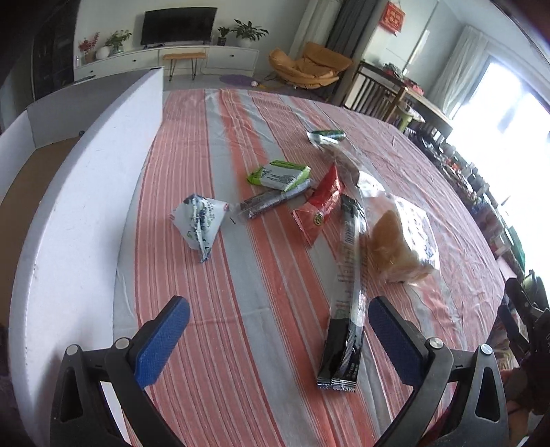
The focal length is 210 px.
the dark grey stick located at (272, 203) observed depth (inches) = 9
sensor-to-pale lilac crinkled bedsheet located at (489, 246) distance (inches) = no pale lilac crinkled bedsheet in this image
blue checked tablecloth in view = no
the striped tablecloth located at (206, 309) z-depth (inches) = 6
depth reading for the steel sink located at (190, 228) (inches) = not in frame
long black stick packet pixel = (344, 303)
